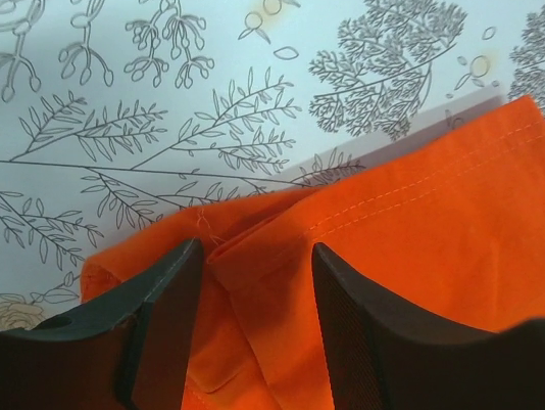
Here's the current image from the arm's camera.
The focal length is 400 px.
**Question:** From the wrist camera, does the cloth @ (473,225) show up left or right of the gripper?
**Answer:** Right.

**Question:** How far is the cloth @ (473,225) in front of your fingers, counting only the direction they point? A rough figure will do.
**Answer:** 2cm.

